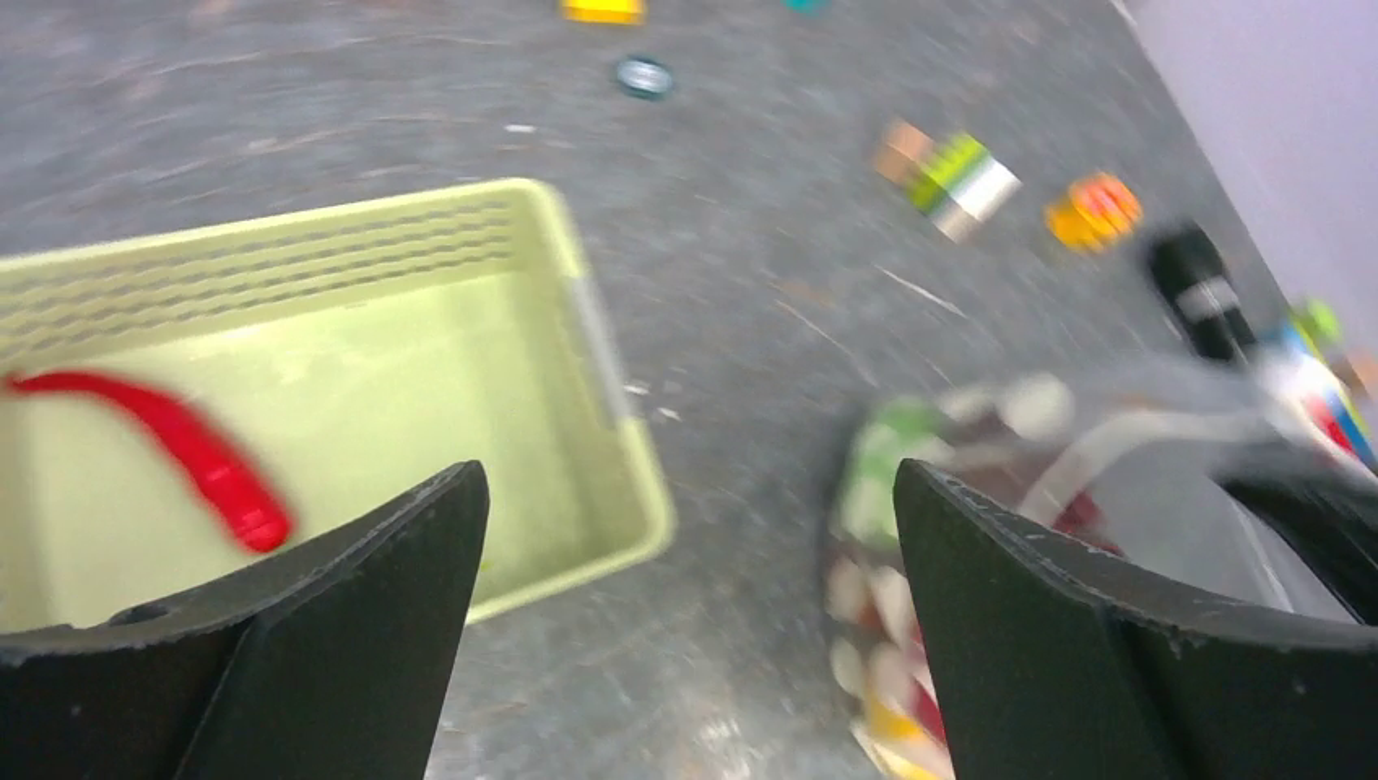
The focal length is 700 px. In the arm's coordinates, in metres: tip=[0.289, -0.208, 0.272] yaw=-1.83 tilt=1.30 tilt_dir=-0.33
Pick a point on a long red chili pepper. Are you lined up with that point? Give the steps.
Long red chili pepper: pixel (221, 475)
Where the gripper would land if lowered vertically: (577, 609)
Offset right in the image ≈ -0.177 m
Offset up in the image ≈ 0.054 m
Image right, in the arm's axes = (cos(yaw), sin(yaw)) = (cos(-1.83), sin(-1.83)) = (-0.256, -0.967)
Image up, in the arm's axes = (-sin(yaw), cos(yaw)) = (0.967, -0.256)
Move = offset right × image right + offset up × image up = -0.177 × (-0.256, -0.967) + 0.054 × (0.967, -0.256) = (0.098, 0.157) m
Goal = tip + move = (0.289, -0.208) + (0.098, 0.157) = (0.387, -0.051) m
Distance to move = √(0.098² + 0.157²) = 0.185 m
Lined up (within 0.02 m)? 0.185 ≥ 0.02, so no
